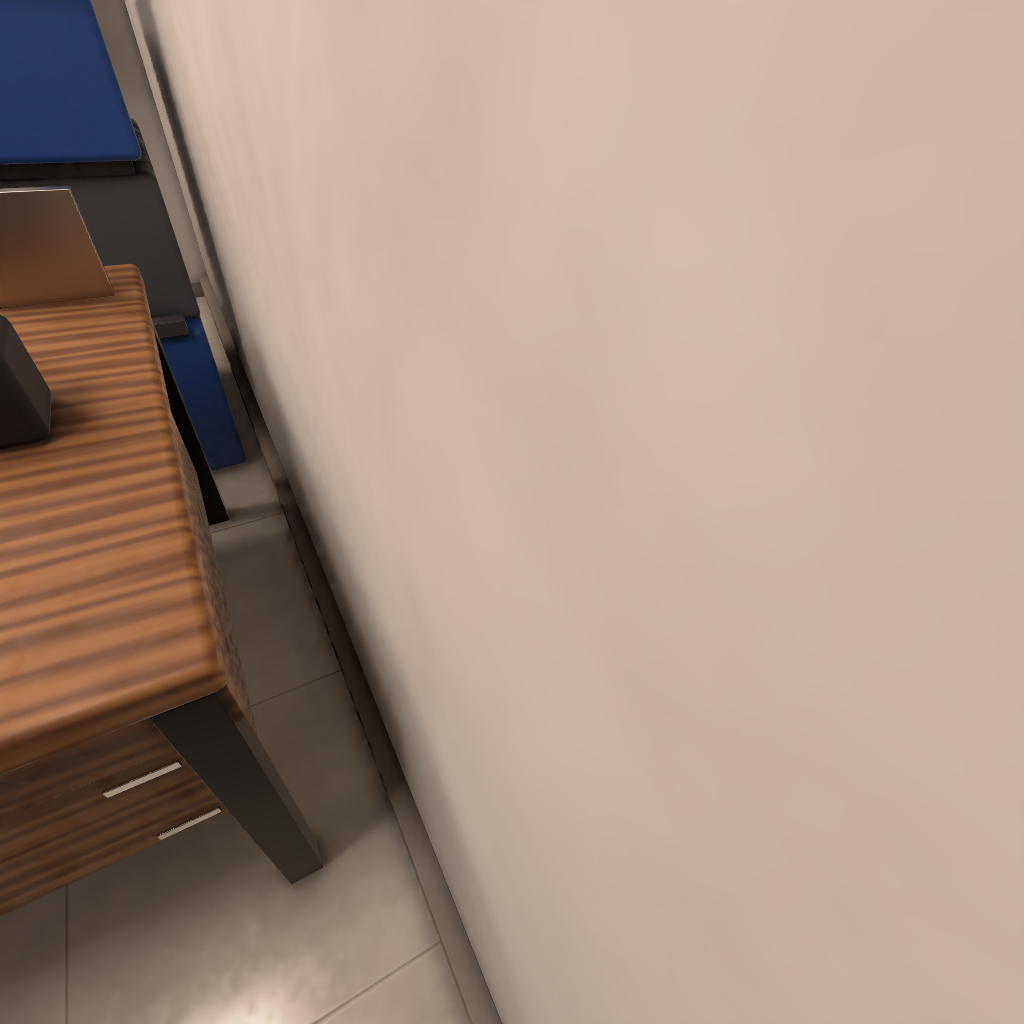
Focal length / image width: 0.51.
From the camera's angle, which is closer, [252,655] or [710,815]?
[710,815]

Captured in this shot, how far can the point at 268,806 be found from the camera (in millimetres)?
771

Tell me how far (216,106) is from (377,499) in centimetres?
57.5

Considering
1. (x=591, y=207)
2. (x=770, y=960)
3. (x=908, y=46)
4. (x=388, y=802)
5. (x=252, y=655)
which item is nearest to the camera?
(x=908, y=46)

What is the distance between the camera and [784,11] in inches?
3.38

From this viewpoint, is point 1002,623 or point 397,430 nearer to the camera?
point 1002,623

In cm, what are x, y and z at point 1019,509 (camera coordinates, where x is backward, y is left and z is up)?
(-7.8, -7.2, 0.0)

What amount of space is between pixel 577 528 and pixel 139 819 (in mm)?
939

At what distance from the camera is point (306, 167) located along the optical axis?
0.375 metres

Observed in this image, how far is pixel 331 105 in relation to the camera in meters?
0.291

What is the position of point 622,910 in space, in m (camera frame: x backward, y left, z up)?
(-0.259, -0.053, -0.189)

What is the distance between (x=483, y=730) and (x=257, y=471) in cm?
166.5

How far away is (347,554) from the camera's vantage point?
0.841 m

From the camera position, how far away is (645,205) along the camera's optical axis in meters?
0.122

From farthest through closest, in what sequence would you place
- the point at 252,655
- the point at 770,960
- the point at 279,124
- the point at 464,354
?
the point at 252,655 > the point at 279,124 > the point at 464,354 > the point at 770,960

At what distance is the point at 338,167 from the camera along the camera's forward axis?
31.2cm

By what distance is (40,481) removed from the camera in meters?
0.674

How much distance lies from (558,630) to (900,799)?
0.442ft

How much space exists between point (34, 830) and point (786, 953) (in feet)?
3.014

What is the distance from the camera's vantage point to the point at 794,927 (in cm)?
15.0

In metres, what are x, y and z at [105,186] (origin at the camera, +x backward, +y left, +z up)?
(-1.257, 0.937, 0.751)

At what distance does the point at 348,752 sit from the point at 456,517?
1.085m

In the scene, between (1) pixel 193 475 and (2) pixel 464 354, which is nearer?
(2) pixel 464 354
